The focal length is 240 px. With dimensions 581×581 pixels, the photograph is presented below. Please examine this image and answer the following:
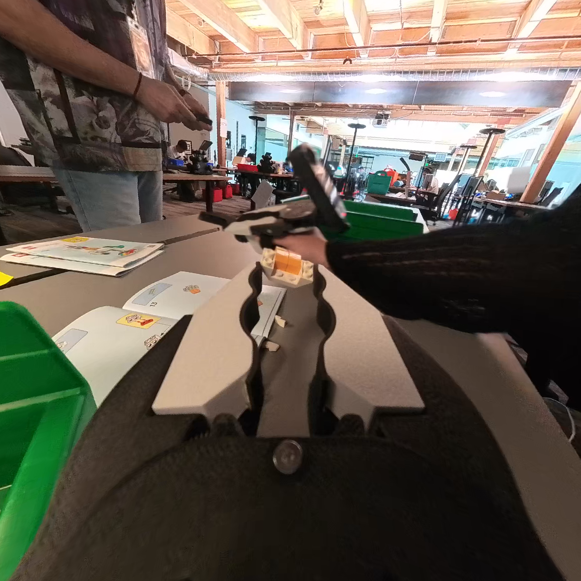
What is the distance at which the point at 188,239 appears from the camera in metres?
0.549

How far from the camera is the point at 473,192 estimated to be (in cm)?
408.5

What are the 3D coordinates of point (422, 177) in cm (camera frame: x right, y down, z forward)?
(245.7, -210.8, 454.5)

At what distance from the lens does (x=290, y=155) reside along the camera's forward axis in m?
0.311

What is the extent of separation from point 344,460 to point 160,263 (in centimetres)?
44.0

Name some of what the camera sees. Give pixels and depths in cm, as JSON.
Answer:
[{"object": "open instruction booklet", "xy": [141, 314], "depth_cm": 24.8}, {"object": "person", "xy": [94, 126], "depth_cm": 63.1}, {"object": "black sleeve", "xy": [440, 283], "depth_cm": 27.2}, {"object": "grey table", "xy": [195, 251], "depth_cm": 48.2}, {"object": "green bin", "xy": [31, 393], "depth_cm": 11.9}]

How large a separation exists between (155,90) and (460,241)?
0.822 metres

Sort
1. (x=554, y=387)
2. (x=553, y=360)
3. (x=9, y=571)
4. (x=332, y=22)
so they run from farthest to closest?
(x=332, y=22)
(x=554, y=387)
(x=553, y=360)
(x=9, y=571)

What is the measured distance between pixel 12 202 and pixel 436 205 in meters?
6.218

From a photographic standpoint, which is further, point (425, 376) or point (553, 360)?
point (553, 360)

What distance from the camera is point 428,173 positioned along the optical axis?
14.902 ft

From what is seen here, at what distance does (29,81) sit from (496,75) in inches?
241.08

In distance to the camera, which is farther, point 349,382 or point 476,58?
point 476,58

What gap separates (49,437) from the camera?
10.7 cm

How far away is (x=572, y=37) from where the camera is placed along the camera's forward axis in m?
3.325

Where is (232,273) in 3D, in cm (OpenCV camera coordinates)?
(-9.7, -2.9, 40.8)

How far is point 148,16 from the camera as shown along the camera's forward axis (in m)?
0.656

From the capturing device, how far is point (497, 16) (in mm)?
3893
